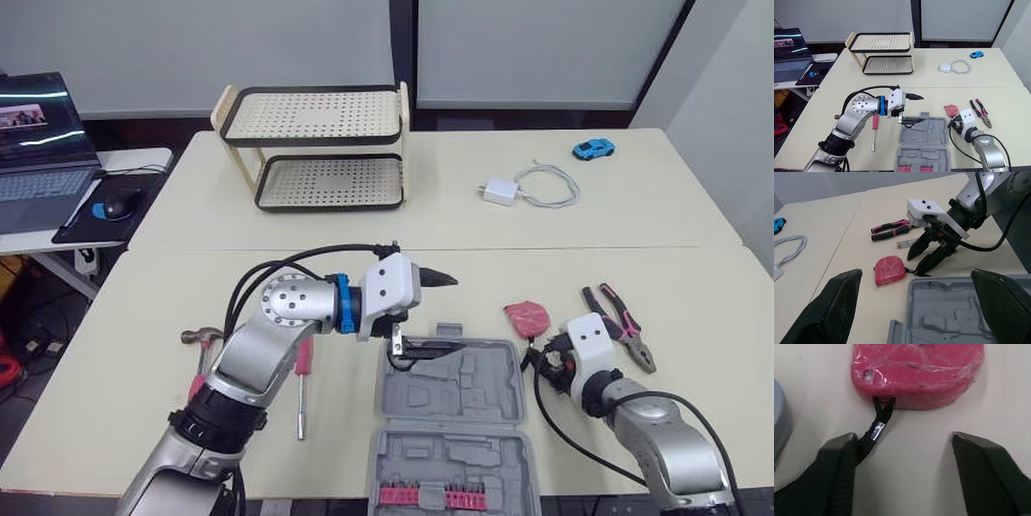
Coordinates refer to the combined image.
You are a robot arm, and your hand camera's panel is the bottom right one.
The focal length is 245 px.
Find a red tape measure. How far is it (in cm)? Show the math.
Position in the image: (917, 348)
Opposite edges: (852, 349), (983, 352)
Span in the image = √((983 - 852)² + (352 - 349)²) = 131 px
True span ≈ 5.6 cm
Distance from the camera = focal length · true span / span in the image = 245 · 5.6 / 131 = 10.5 cm
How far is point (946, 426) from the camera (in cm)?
10.7
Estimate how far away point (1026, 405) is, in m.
0.11
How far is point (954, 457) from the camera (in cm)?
10.1
